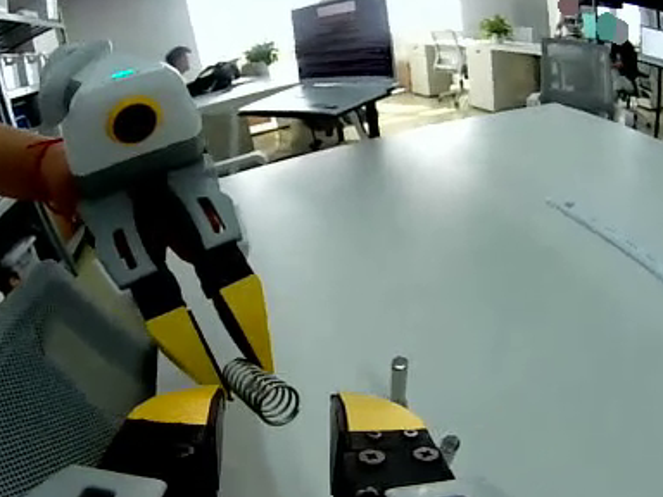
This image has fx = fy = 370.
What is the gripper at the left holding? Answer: A metal coil spring.
Let me know the depth of the spring @ (259, 389). Answer: About 12.9 cm
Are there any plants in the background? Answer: Yes, there are.
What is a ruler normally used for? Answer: A ruler is normally used for measuring lengths and drawing straight lines.
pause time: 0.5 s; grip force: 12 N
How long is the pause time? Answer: The pause time is 0.5 s.
Camera-to-point (318, 85) range? Answer: About 99.2 cm
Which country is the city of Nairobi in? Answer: Nairobi is in Kenya.
